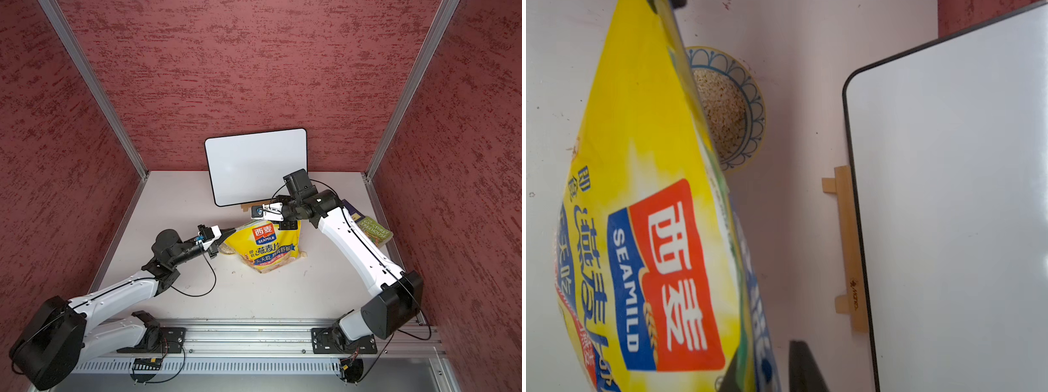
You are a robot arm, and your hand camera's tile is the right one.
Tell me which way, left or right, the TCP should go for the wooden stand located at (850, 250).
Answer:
Right
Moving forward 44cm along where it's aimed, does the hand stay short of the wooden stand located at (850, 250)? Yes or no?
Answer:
No
